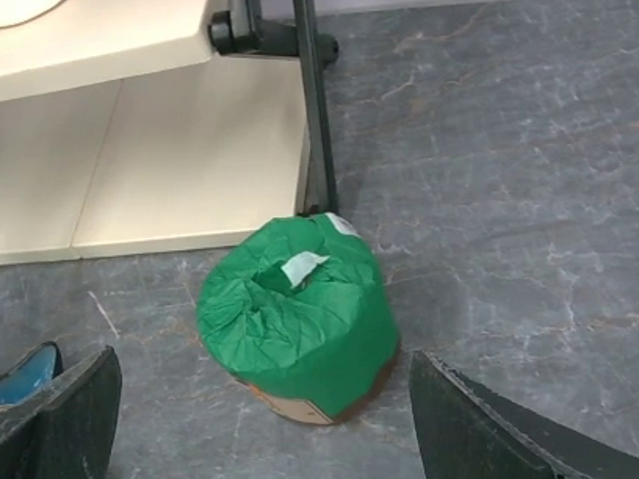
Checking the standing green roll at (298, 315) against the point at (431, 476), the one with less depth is the point at (431, 476).
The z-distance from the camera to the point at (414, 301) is 19 in.
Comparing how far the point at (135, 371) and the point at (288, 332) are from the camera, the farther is the point at (135, 371).
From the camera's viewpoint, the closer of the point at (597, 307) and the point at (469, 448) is the point at (469, 448).
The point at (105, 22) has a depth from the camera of 16 in.
